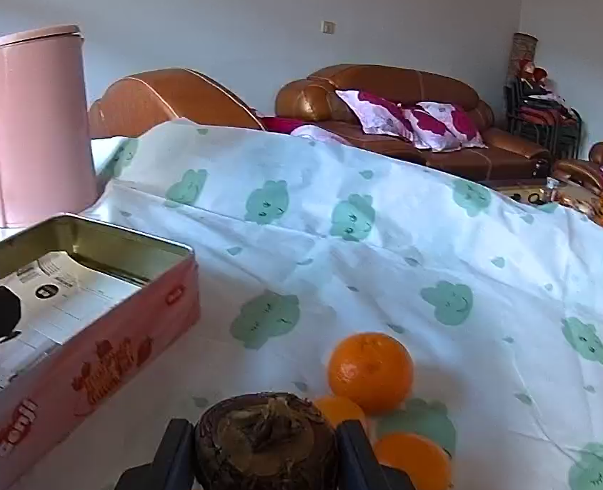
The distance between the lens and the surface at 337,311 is 0.31 m.
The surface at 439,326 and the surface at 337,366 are 0.12 m apart.
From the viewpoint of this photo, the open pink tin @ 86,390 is 0.20 m away.
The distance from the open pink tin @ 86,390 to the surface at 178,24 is 2.56 m.
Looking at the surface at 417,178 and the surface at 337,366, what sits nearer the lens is the surface at 337,366.
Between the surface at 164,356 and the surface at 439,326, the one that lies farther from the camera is the surface at 439,326.
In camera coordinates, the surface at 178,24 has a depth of 2.28 m.
